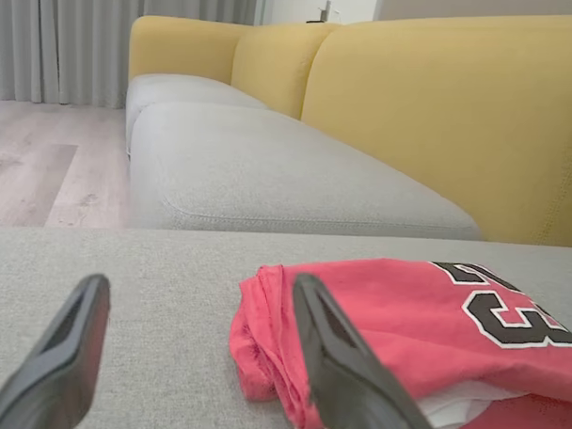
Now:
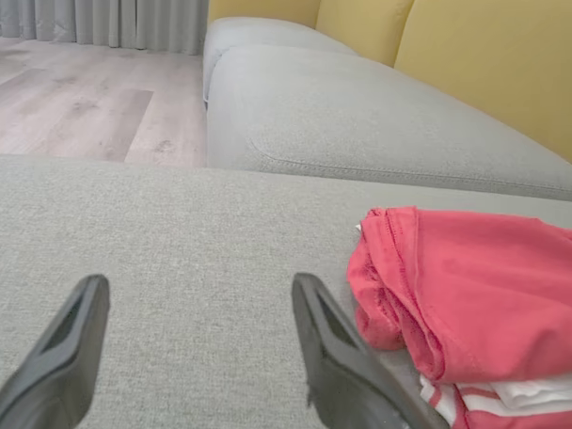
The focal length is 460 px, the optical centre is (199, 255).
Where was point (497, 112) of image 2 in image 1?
[390, 158]
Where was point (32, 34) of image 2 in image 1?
out of view
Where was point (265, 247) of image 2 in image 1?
[164, 308]
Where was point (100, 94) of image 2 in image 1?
[22, 150]
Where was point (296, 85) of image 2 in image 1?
[208, 141]
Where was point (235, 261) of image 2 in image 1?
[134, 324]
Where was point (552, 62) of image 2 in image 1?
[430, 114]
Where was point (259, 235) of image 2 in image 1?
[158, 297]
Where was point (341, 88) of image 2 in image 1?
[250, 143]
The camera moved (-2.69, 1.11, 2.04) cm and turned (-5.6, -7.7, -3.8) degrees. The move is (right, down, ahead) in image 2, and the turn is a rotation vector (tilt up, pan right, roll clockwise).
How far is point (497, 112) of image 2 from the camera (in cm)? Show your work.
Match in image 1: (390, 158)
Lens distortion: too large to triangulate
Depth ≈ 97.6 cm
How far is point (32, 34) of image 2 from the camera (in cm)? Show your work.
Match in image 1: out of view, so can't triangulate
Depth ≈ 342.6 cm
